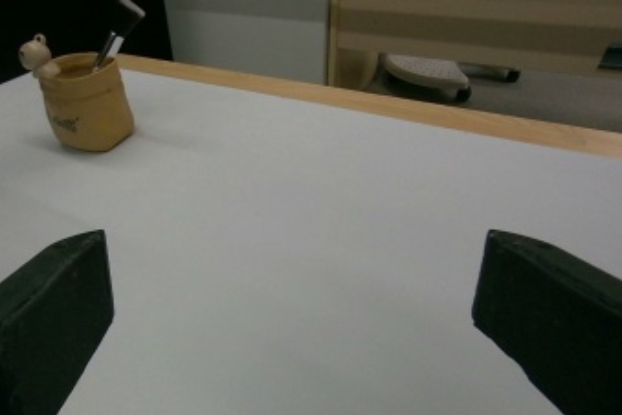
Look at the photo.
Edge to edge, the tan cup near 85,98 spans 7.9 cm.
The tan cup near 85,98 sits 36.5 cm from the camera.
